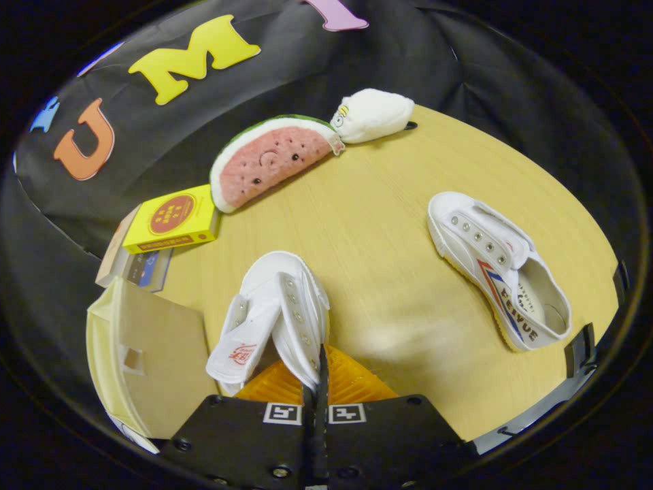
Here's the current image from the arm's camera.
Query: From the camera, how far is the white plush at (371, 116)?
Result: Approx. 35.5 centimeters
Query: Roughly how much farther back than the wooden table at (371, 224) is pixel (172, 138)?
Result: Approx. 14.9 centimeters
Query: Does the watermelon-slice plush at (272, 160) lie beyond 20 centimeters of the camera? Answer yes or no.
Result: Yes
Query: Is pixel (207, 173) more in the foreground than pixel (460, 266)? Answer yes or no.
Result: No
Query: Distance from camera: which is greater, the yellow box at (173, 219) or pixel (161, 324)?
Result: The yellow box at (173, 219)
